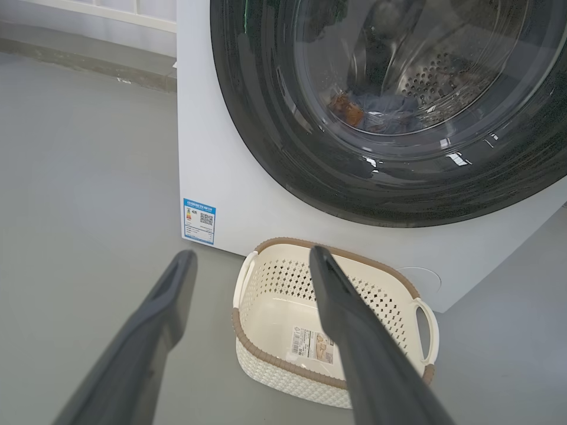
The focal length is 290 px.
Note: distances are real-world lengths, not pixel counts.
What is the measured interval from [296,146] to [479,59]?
0.730 feet

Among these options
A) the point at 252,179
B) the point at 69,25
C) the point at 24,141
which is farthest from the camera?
the point at 69,25

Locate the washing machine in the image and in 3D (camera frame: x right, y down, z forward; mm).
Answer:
[227,177], at (-88, -55, 454)

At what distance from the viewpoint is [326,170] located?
0.378 m

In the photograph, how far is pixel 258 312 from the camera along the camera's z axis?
0.515 metres

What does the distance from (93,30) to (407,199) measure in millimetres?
1190

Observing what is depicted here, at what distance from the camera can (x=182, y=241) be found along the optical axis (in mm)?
566

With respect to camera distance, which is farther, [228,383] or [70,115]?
[70,115]

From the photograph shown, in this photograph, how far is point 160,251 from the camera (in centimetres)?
54.1

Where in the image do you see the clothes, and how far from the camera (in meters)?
(381, 111), 0.386 meters

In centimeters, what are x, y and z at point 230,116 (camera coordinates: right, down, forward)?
(-7.2, -13.0, 38.4)

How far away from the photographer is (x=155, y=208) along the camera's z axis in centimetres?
60.3

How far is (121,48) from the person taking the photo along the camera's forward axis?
96.4cm

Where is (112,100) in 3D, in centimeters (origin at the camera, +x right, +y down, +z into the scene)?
(-51.8, -34.0, 82.4)

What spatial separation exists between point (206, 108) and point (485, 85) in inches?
13.31

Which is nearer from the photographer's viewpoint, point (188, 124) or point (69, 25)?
point (188, 124)

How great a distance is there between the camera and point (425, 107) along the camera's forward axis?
0.370 m

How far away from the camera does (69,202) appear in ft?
1.830

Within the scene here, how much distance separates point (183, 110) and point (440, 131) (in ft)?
1.109
